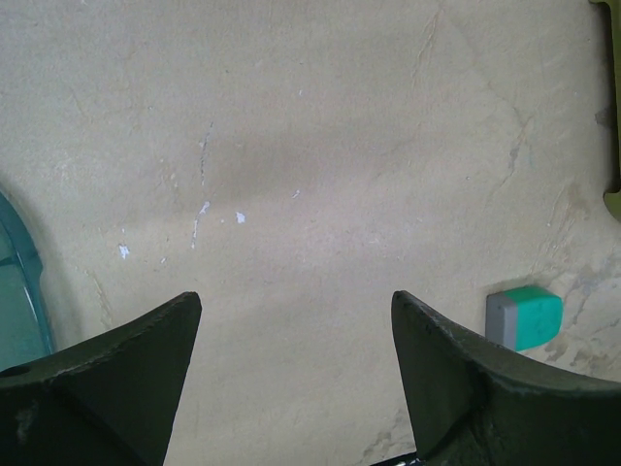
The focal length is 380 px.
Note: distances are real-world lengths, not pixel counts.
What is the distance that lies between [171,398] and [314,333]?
0.155 meters

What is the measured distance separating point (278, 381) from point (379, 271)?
4.21 inches

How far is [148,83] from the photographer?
200 millimetres

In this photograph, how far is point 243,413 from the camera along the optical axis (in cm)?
27.2

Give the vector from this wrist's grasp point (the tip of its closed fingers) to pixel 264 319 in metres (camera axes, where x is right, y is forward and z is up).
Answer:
(-0.026, 0.106, -0.031)

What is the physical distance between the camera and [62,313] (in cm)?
22.6

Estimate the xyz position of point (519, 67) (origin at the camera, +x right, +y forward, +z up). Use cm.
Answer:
(13.0, 23.8, 10.8)

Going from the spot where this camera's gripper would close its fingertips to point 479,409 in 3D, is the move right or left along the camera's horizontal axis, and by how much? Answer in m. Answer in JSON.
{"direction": "right", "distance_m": 0.040}

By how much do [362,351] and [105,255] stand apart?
0.603ft

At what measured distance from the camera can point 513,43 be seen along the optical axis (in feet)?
0.763

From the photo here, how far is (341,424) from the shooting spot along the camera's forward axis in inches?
11.56

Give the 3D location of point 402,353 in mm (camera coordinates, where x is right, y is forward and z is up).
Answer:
(30, 130, -40)

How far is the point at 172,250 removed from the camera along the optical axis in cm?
22.8

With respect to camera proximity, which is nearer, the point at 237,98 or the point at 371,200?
the point at 237,98

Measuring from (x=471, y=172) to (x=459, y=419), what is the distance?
0.670 ft

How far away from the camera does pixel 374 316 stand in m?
0.270

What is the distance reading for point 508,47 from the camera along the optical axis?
0.763 ft

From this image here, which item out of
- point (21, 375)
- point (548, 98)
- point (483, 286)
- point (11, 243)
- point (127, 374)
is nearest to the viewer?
point (21, 375)

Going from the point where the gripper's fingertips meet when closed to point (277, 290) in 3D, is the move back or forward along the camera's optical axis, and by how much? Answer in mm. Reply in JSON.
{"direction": "forward", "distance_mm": 102}

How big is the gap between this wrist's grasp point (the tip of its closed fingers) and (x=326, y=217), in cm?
10.1

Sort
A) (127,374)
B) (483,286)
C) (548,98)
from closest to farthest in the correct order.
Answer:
(127,374)
(548,98)
(483,286)

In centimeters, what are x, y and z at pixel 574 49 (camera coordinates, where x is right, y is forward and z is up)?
(16.8, 24.2, 12.1)

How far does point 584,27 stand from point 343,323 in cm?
24.9

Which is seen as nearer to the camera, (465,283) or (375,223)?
(375,223)

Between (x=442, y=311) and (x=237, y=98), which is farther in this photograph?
(x=442, y=311)

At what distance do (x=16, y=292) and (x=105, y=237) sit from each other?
0.199ft

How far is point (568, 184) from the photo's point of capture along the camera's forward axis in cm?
27.1
